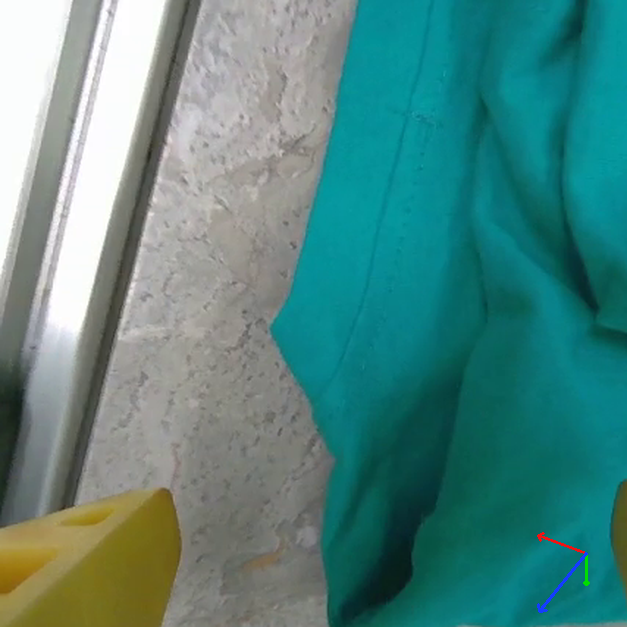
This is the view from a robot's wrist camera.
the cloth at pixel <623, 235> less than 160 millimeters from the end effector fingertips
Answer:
Yep.
